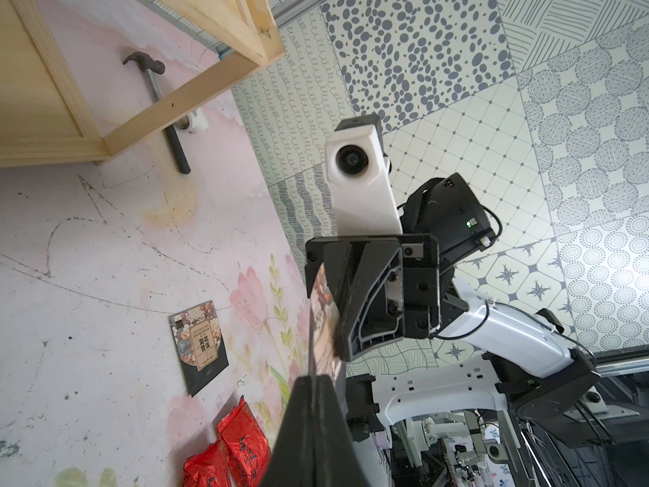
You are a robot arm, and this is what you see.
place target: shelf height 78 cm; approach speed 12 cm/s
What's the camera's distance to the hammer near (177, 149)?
~15.4 inches.
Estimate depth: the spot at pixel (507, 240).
~26.9 inches.
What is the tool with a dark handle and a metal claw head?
A hammer
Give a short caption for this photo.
A robot arm works over a floral-patterned table with a wooden frame and several small items on it.
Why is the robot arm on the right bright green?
The robot arm isn't green; it is white and black.
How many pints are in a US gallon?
8 pints
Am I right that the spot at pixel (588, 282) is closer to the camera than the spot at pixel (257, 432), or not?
No.
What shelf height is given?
The shelf height given is 78 cm.
